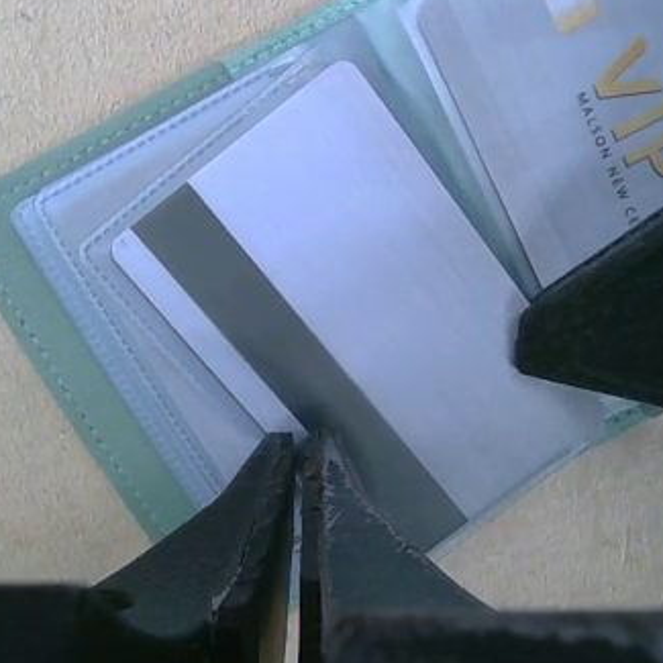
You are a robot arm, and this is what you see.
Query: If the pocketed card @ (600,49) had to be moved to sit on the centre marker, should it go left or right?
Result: Left
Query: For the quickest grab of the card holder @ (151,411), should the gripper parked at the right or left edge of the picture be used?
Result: Left
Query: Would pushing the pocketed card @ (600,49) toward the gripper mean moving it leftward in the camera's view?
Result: Yes
